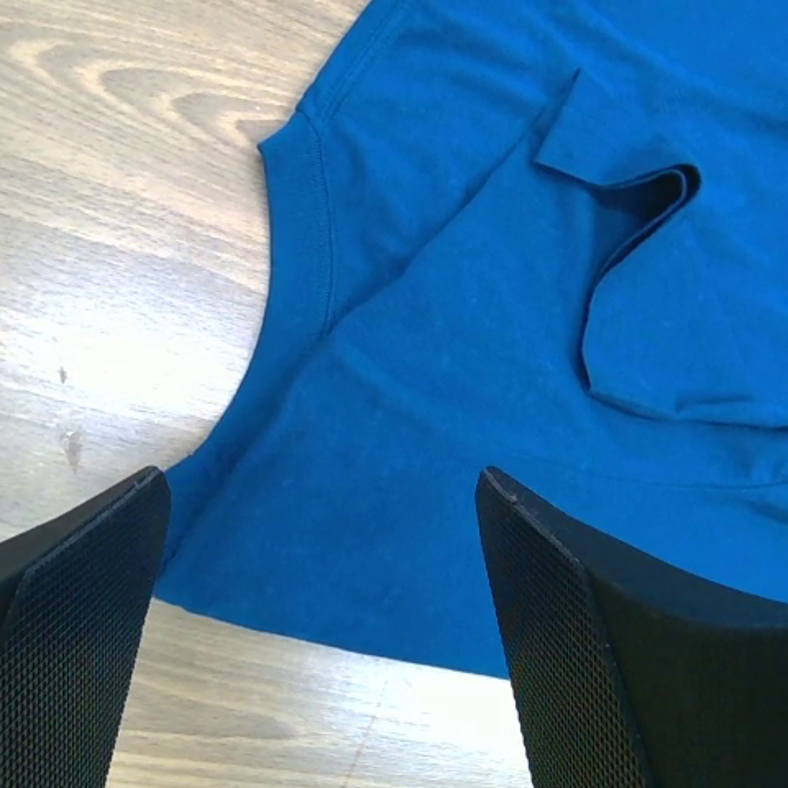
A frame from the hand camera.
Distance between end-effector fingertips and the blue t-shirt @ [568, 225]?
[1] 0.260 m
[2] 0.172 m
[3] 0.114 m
2

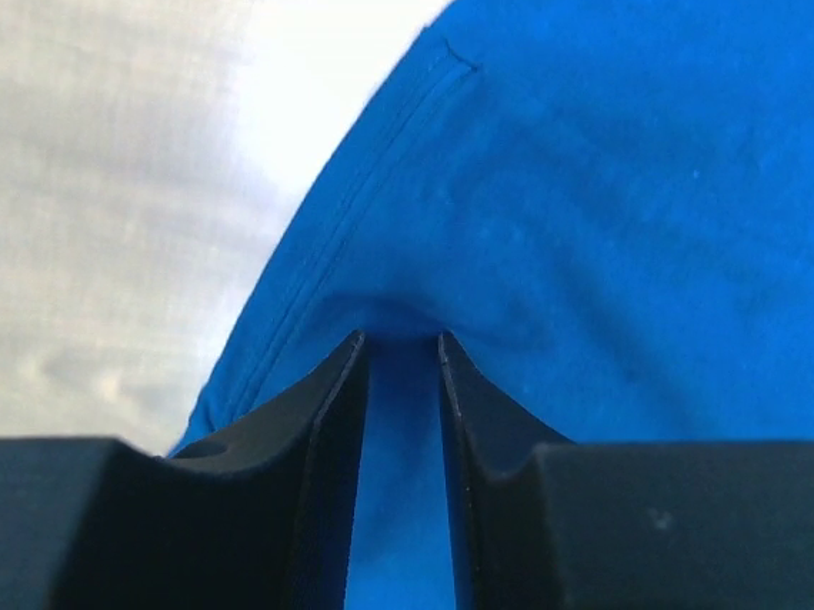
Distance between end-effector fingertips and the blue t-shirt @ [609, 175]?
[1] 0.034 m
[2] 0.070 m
2

